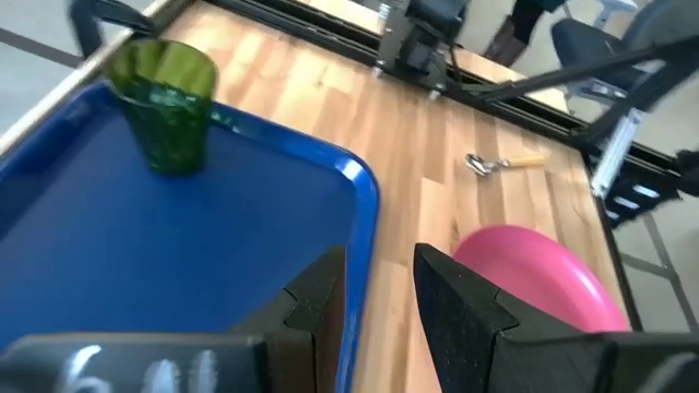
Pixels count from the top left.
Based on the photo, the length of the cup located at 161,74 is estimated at 125mm.
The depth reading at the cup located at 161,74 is 336mm.
